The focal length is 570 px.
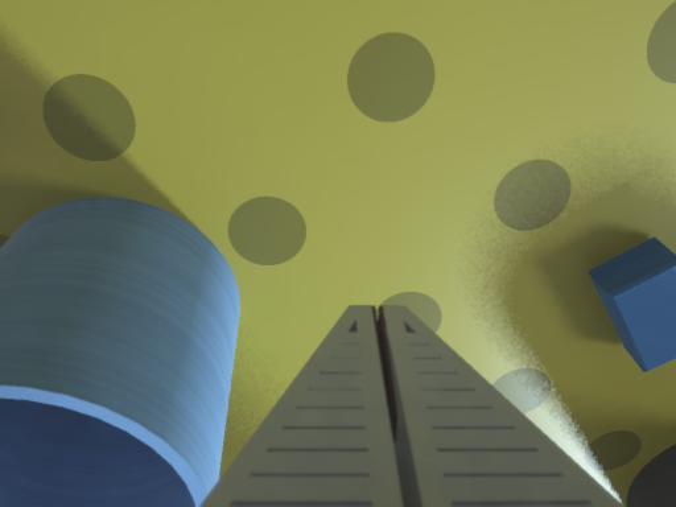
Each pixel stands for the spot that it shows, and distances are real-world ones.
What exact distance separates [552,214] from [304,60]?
0.294 feet

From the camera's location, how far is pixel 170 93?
151 mm

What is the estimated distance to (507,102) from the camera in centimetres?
15.9

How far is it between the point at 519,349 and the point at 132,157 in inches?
5.68

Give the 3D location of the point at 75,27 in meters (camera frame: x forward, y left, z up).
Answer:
(0.142, 0.065, 0.056)

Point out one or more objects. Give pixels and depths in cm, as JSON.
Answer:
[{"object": "mug", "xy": [114, 354], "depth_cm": 11.3}, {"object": "block", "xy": [642, 301], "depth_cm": 17.8}]

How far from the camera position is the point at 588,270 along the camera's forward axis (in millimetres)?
190

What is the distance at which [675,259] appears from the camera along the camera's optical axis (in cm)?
17.2

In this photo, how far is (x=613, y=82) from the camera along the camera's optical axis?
159mm

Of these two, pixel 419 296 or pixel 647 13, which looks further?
pixel 419 296

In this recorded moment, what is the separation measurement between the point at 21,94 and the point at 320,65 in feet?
0.256

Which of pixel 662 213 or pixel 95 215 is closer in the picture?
pixel 95 215

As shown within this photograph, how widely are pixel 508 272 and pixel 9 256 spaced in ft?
0.475

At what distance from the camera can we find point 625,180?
6.86 inches

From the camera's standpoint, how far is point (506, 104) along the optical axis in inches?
6.29

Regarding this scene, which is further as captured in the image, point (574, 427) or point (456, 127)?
point (574, 427)

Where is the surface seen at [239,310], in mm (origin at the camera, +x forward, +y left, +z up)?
(184, 32, -19)

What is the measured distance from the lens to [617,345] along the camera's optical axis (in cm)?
20.8
